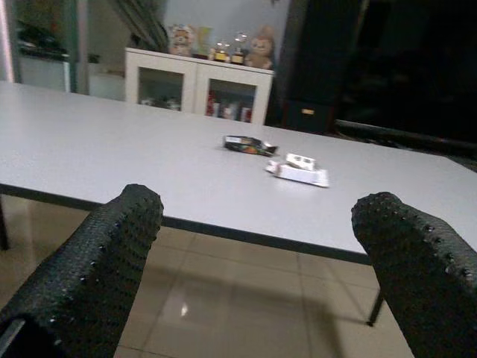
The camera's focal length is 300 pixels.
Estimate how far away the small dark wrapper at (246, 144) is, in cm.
67.9
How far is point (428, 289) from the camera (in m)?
0.069
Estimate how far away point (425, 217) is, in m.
0.078
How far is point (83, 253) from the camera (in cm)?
6.3
